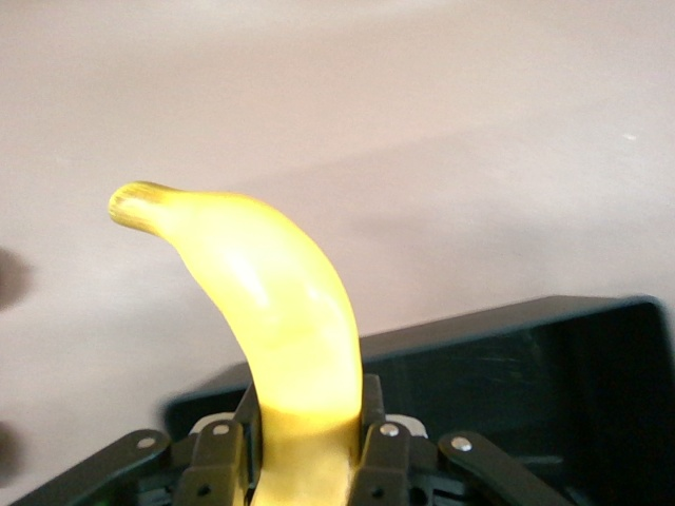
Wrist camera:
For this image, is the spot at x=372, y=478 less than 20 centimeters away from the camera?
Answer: yes
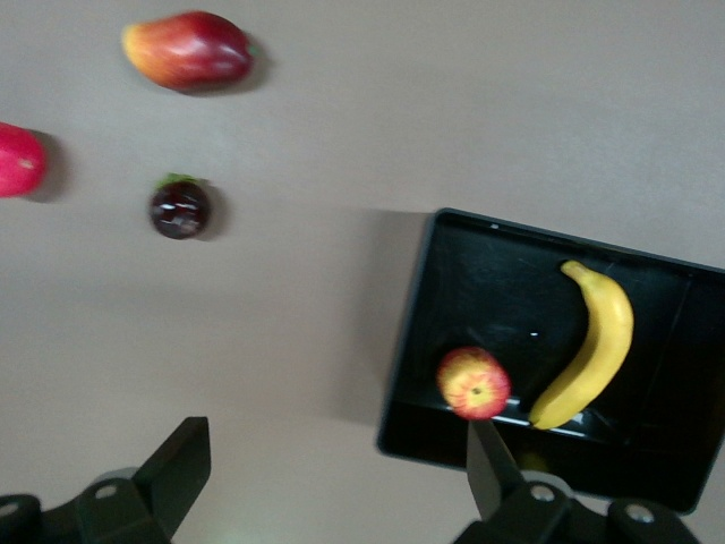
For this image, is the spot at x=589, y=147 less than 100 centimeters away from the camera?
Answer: yes
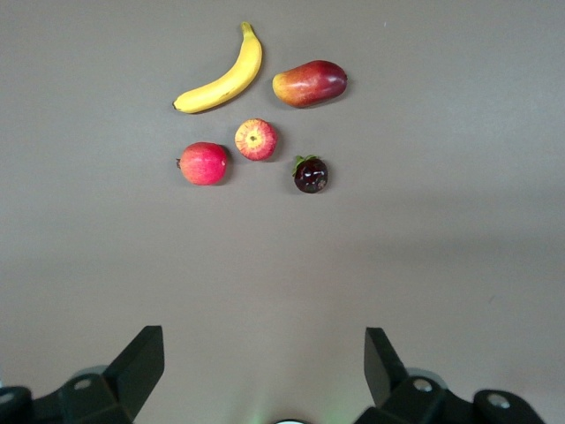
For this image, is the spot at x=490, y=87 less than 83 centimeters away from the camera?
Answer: yes
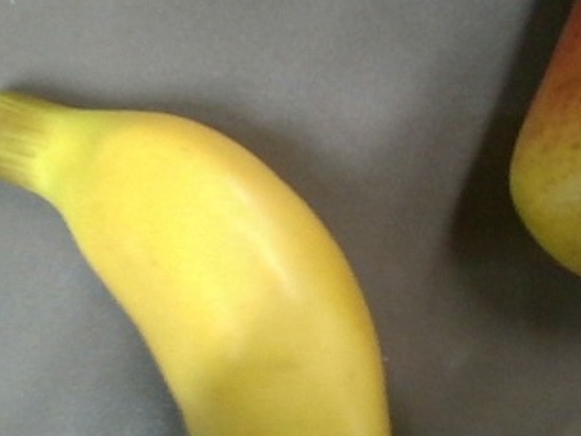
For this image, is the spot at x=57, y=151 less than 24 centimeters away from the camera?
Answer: yes
